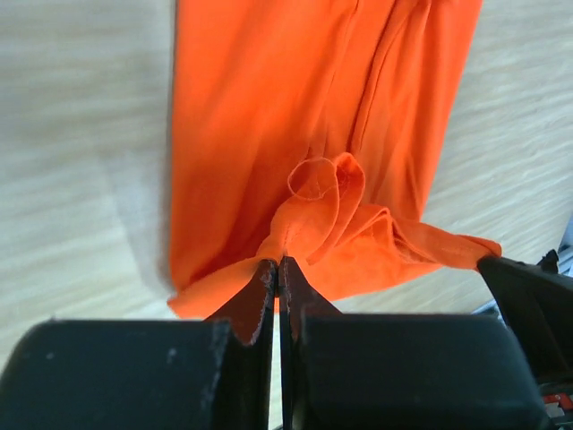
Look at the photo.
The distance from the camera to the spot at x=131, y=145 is 0.190 m.
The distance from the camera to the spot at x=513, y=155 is 0.377 m.
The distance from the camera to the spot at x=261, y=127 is 0.222 m.
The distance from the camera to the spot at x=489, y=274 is 0.243 m.
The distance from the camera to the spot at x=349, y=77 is 0.241 m.
